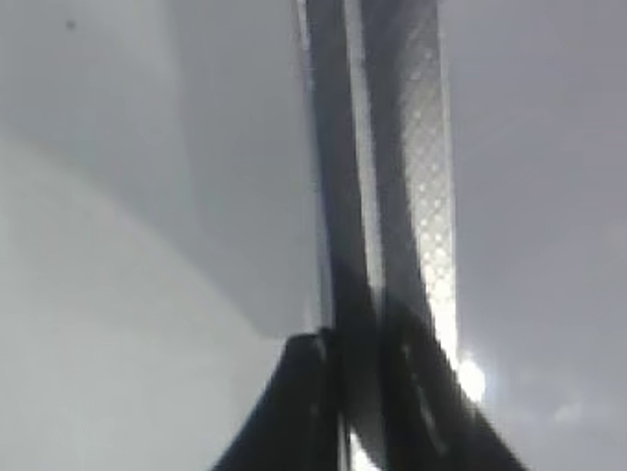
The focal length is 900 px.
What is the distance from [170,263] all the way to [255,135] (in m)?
0.022

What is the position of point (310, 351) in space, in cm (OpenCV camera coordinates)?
(0.0, 1.4, 11.1)

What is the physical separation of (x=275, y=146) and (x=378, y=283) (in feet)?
0.073

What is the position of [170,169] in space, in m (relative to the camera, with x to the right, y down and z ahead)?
(-0.018, -0.008, 0.115)

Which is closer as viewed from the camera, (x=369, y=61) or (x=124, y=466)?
(x=369, y=61)

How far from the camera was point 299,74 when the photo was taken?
106 millimetres

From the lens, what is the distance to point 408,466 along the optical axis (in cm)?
8.8

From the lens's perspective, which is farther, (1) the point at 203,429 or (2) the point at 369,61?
(1) the point at 203,429

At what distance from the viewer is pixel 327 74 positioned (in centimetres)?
10.6

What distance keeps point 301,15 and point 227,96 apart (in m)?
0.014

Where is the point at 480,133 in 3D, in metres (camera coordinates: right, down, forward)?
(0.021, -0.013, 0.113)

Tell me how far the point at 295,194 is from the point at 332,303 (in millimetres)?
15

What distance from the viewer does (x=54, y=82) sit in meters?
0.109

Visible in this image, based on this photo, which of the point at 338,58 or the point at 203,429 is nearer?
the point at 338,58

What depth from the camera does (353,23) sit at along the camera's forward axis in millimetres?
103

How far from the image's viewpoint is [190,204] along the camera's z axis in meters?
0.117

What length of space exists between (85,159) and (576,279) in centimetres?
6.5

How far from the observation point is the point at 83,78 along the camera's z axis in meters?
0.109

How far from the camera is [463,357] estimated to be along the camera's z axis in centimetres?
12.5

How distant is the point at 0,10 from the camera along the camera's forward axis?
0.340 feet
